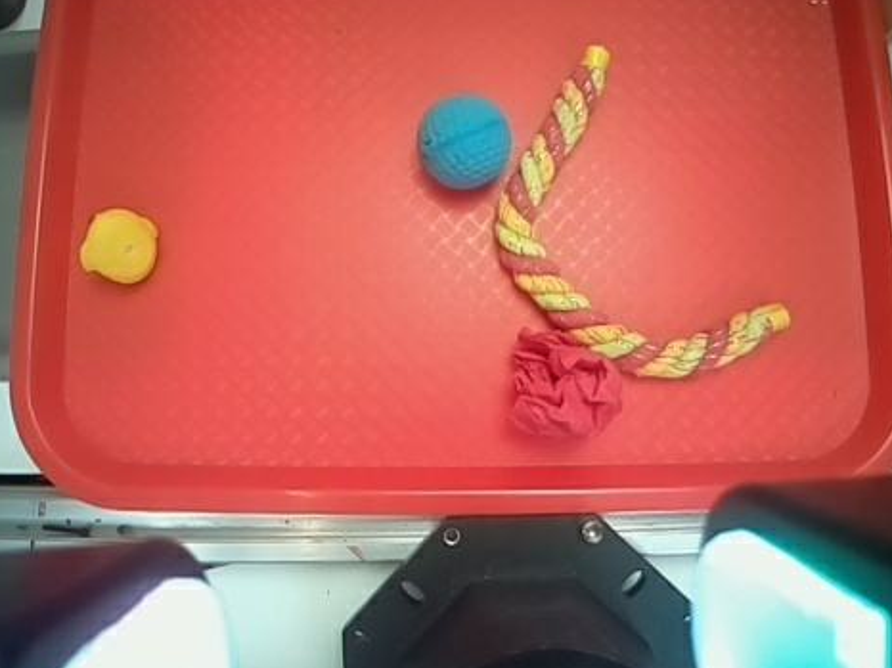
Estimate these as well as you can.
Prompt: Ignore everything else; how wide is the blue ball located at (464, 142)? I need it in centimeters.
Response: about 3.9 cm

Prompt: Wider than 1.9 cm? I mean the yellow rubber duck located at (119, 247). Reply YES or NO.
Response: YES

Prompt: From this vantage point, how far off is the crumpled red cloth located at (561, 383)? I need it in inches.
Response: about 9.8 in

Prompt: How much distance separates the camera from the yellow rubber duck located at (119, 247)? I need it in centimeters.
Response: about 26.8 cm

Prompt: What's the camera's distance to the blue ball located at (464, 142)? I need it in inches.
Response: about 10.1 in

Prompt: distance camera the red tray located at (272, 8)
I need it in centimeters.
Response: about 29.4 cm

